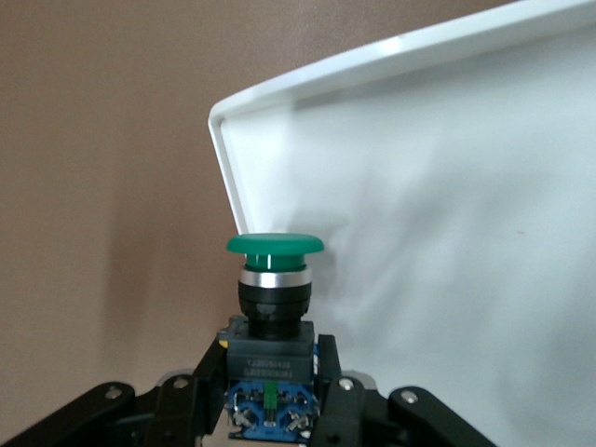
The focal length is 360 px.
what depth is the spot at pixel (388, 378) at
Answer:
21.6 cm.
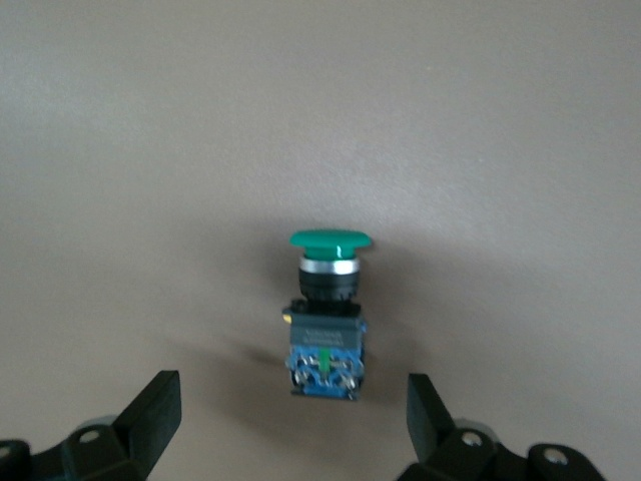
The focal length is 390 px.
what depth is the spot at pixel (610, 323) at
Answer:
18.9 cm.
